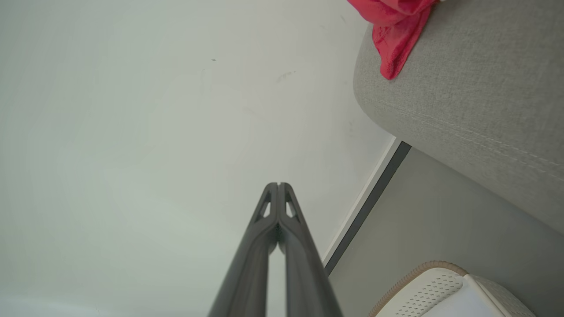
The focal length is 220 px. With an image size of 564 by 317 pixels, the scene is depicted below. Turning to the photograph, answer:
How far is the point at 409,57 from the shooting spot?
0.24 m

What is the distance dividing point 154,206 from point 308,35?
62.4cm

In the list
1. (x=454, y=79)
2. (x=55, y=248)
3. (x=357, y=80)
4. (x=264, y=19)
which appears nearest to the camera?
(x=454, y=79)

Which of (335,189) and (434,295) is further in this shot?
(335,189)

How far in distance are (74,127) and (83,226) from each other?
1.057 feet

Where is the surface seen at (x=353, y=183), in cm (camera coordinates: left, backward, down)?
(-22.9, -67.6, 2.2)

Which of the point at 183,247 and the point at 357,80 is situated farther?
the point at 183,247

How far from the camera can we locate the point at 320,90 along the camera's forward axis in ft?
1.77

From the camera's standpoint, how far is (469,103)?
0.584 feet

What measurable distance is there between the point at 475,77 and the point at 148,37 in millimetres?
572

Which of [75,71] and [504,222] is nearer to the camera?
[504,222]

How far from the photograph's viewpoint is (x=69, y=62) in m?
0.45

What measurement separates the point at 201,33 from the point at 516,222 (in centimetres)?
72.9

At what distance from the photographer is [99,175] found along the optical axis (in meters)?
0.58

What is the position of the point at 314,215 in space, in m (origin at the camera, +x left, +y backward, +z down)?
(-0.114, -0.716, 0.131)

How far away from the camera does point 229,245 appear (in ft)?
2.41

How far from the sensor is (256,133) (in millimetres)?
572

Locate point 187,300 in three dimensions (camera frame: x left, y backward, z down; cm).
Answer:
(37.0, -84.3, 49.6)

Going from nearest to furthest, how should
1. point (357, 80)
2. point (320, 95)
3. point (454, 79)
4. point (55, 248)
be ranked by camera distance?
point (454, 79) → point (357, 80) → point (320, 95) → point (55, 248)

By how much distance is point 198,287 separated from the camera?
81.5 cm

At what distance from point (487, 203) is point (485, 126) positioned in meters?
0.38

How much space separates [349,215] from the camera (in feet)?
2.39

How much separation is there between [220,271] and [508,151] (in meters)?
0.83
